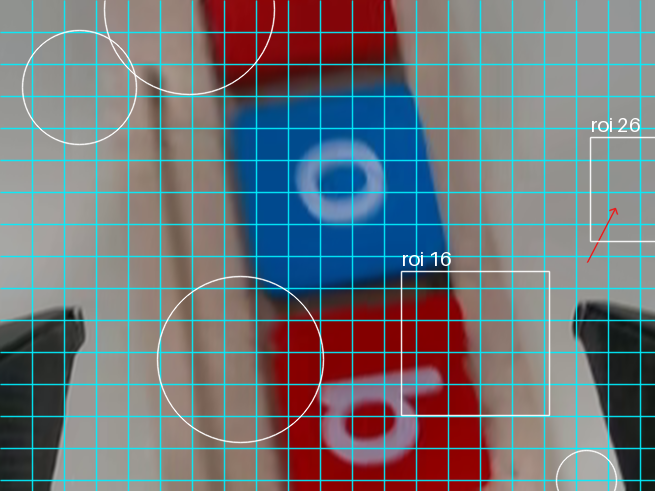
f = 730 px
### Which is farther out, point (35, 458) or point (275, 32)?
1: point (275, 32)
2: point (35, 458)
1: point (275, 32)

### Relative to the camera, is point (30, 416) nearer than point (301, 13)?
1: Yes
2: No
1: Yes

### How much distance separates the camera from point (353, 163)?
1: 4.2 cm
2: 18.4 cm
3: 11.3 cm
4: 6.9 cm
3: 11.3 cm

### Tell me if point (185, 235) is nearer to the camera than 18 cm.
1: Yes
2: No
1: Yes

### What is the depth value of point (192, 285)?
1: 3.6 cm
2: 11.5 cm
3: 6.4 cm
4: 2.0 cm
2: 11.5 cm

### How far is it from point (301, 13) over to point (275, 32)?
0.5 cm

